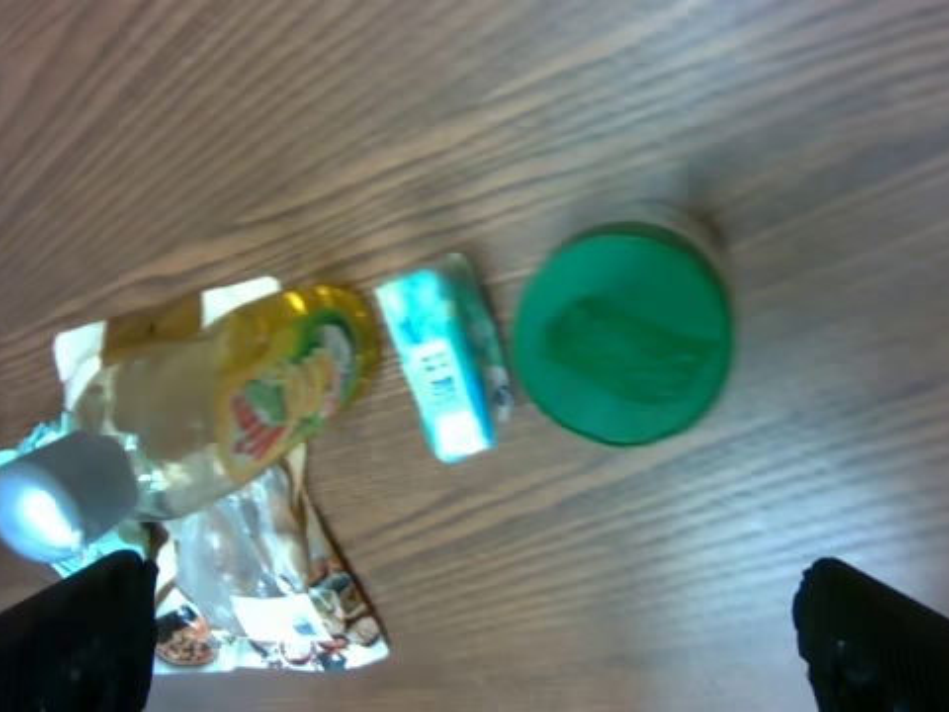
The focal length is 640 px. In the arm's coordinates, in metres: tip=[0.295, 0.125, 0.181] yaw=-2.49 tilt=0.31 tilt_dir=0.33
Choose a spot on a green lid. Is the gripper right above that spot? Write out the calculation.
Green lid: pixel (623, 319)
Going straight down, the gripper lands at: (598, 359)
Error right in the image ~ 0.008 m
Error up in the image ~ 0.013 m
Image right, in the arm's axes = (cos(yaw), sin(yaw)) = (cos(-2.49), sin(-2.49)) = (-0.795, -0.606)
Image up, in the arm's axes = (-sin(yaw), cos(yaw)) = (0.606, -0.795)
Move = error right * image right + error up * image up = 0.008 * (-0.795, -0.606) + 0.013 * (0.606, -0.795) = (0.002, -0.015) m
New position = tip + move = (0.295, 0.125) + (0.002, -0.015) = (0.297, 0.110) m
Distance to move = sqrt(0.002**2 + (-0.015)**2) = 0.015 m
Lined up (within 0.02 m)? 0.015 < 0.02, so yes
